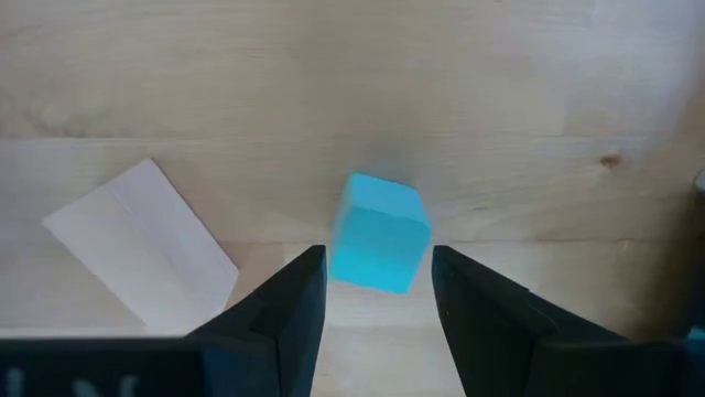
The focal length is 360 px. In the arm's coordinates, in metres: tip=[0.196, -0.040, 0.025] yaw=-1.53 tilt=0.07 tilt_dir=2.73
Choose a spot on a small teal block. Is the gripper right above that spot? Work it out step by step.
Small teal block: at (378, 234)
Going straight down, the gripper lands at: (386, 253)
Offset right in the picture ≈ -0.003 m
Offset up in the picture ≈ 0.006 m
Picture right, in the arm's axes = (cos(yaw), sin(yaw)) = (cos(-1.53), sin(-1.53)) = (0.041, -0.999)
Picture up, in the arm's axes = (-sin(yaw), cos(yaw)) = (0.999, 0.041)
Move = offset right × picture right + offset up × picture up = -0.003 × (0.041, -0.999) + 0.006 × (0.999, 0.041) = (0.006, 0.003) m
Target = tip + move = (0.196, -0.040) + (0.006, 0.003) = (0.202, -0.037) m
Distance to move = √(0.006² + 0.003²) = 0.007 m
Lined up (within 0.02 m)? 0.007 < 0.02, so yes
